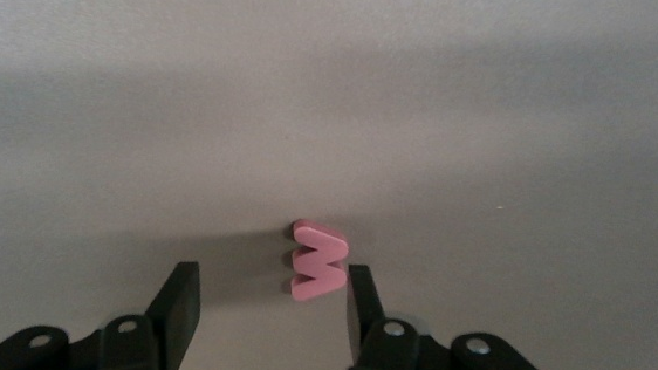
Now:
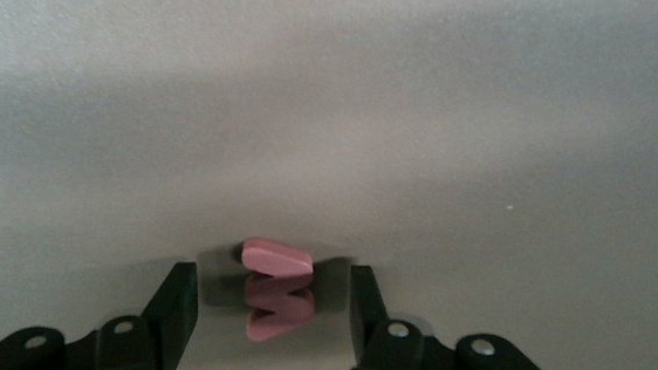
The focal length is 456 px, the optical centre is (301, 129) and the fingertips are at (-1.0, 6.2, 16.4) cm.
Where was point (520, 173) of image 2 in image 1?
[509, 181]
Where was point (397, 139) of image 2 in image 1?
[408, 147]
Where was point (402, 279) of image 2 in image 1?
[415, 259]
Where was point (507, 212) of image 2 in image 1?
[498, 211]
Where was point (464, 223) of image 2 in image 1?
[464, 217]
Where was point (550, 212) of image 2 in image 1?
[533, 213]
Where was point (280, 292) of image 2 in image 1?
[320, 262]
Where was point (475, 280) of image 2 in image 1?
[472, 265]
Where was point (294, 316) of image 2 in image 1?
[332, 281]
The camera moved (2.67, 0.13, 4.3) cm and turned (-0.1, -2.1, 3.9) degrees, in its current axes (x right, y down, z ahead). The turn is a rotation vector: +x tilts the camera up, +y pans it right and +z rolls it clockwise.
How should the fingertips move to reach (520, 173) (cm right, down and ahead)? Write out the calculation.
Match in image 1: (509, 181)
Lens distortion: small, but the shift is too small to rely on once the turn is undone
Depth by eye ≈ 15.6 cm
Right of the camera = (x - centre x) · depth / focal length = (520 - 301) · 15.6 / 456 = 7.5 cm
Down from the camera = (y - centre y) · depth / focal length = (173 - 129) · 15.6 / 456 = 1.5 cm
From the fingertips = (right, down, depth) - fingertips = (7.5, 1.5, 15.6) - (-1.0, 6.2, 16.4) = (8.5, -4.7, -0.8) cm
If I closed now, would that point be between the fingertips? no
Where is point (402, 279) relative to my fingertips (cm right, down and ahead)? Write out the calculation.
Match in image 1: (415, 259)
Lens distortion: small
With the camera's turn undone = (415, 259) rotated by (0.1, 2.1, -3.9) degrees = (442, 251)
Parallax in x = 442 - 402 = 40 px
Pixels from centre = 442 - 301 = 141 px
Depth = (focal length · move right - pixels from centre · move ahead) / parallax = (456 · 2.67 - 141 · 4.3) / 40 = (1217.52 - 606.3) / 40 = 611.22 / 40 = 15.3 cm
Right of the camera = (x - centre x) · depth / focal length = (402 - 301) · 15.3 / 456 = 3.4 cm
Down from the camera = (y - centre y) · depth / focal length = (279 - 129) · 15.3 / 456 = 5.0 cm
From the fingertips = (right, down, depth) - fingertips = (3.4, 5.0, 15.3) - (-1.0, 6.2, 16.4) = (4.4, -1.2, -1.1) cm
If I closed now, would that point be between the fingertips? maybe
